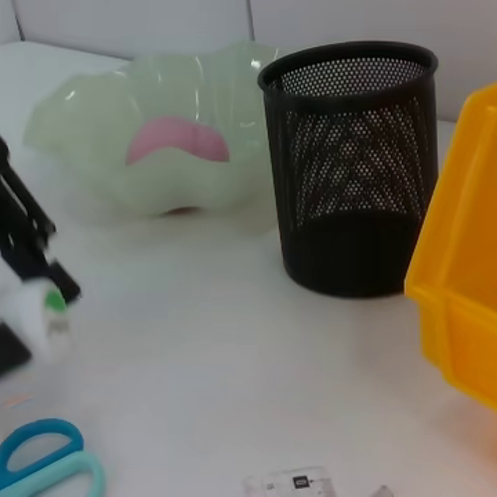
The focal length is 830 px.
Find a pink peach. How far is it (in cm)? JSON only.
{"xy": [174, 140], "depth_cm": 49.8}
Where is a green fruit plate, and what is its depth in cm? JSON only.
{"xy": [87, 119], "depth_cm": 59.6}
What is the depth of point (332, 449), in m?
0.314
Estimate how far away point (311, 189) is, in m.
0.387
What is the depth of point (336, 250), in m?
0.394
